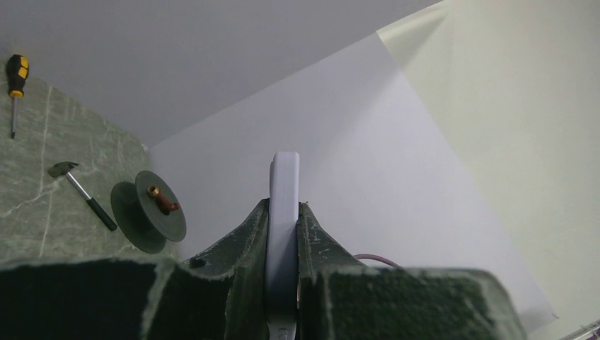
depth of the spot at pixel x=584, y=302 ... 84.0 centimetres
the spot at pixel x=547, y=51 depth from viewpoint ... 102.5 centimetres
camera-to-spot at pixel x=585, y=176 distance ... 92.3 centimetres
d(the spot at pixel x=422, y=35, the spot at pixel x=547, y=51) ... 41.8 centimetres
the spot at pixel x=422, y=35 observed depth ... 106.6 centimetres
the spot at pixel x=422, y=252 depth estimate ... 86.9 centimetres
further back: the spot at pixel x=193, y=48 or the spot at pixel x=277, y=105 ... the spot at pixel x=277, y=105
